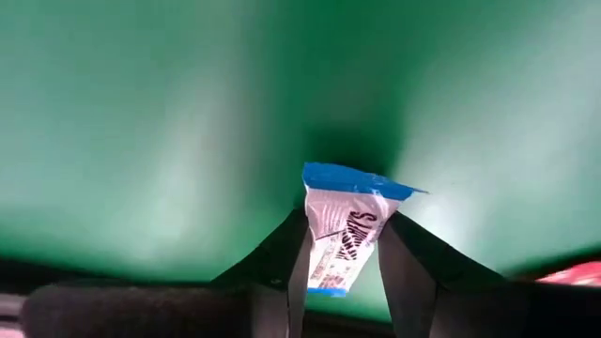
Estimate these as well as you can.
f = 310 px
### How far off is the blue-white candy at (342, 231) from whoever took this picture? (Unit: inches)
3.8

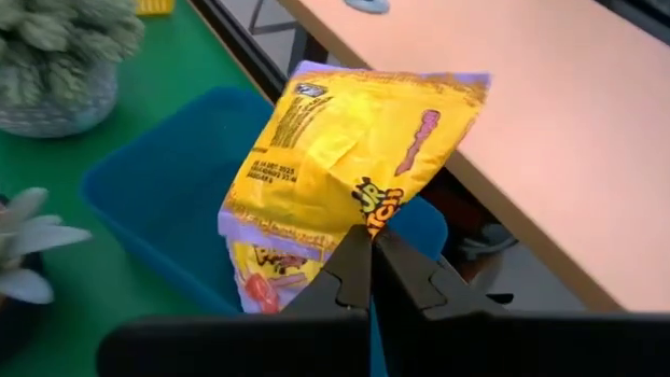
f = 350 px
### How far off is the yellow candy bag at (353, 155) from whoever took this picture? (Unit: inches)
4.3

